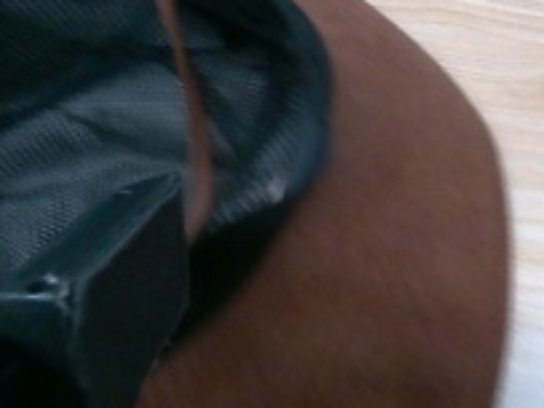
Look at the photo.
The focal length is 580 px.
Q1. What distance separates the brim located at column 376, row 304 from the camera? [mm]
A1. 197mm

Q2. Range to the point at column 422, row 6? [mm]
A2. 311mm

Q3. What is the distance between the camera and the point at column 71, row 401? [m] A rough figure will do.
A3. 0.07m

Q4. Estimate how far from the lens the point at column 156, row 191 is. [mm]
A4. 91mm

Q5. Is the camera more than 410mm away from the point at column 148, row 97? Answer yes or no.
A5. No

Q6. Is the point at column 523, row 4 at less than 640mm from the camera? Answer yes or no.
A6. Yes

